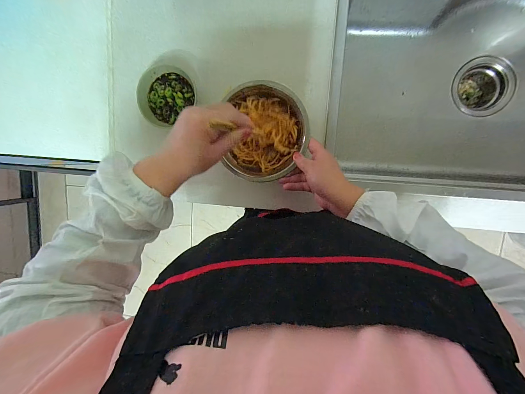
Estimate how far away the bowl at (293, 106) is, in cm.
45.1
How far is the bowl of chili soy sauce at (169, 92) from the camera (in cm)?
47.5
